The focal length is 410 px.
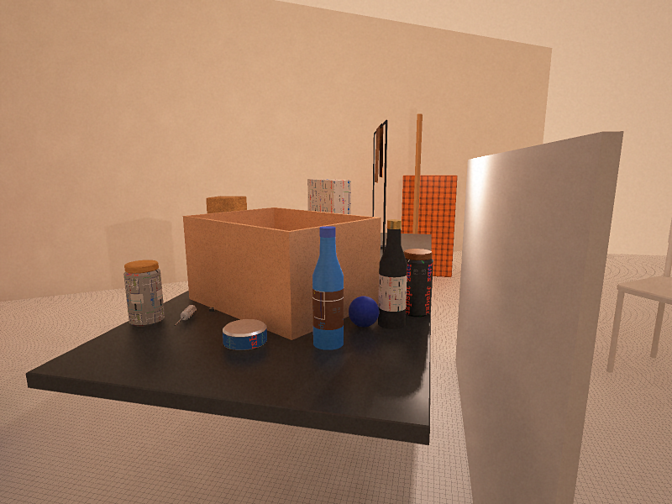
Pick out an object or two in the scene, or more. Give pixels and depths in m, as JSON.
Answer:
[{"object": "bottle", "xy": [392, 280], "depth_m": 0.853}, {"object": "jar", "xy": [418, 281], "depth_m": 0.923}, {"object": "can", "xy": [244, 334], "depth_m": 0.765}]

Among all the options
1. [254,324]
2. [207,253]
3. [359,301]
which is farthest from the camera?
[207,253]

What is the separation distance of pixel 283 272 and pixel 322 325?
130 mm

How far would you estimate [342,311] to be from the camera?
2.555ft

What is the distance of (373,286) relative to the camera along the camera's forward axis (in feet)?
3.32

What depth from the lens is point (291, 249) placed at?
78.8cm

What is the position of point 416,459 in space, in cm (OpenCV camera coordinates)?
(28.9, 74.6, 147.2)

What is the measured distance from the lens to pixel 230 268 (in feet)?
3.05

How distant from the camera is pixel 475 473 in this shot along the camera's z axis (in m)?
1.26

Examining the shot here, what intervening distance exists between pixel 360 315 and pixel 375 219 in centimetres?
25.0

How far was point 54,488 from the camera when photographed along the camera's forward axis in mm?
1341

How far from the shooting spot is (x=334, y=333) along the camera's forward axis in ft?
2.54

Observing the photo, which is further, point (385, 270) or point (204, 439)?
point (204, 439)

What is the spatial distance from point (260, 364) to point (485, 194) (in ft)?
3.03

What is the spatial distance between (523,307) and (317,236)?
411 mm

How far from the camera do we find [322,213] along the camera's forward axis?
111.1cm

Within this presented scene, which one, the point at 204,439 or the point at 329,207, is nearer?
the point at 329,207

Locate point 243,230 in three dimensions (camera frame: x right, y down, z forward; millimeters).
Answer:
(-199, -46, 874)
